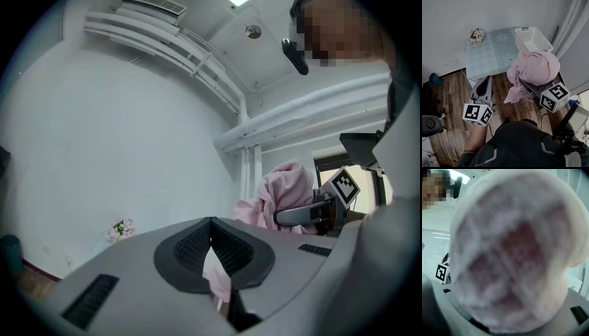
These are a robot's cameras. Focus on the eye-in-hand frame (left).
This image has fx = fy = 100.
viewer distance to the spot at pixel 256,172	1.14 meters
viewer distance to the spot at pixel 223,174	1.48 meters
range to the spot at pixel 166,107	1.04 meters
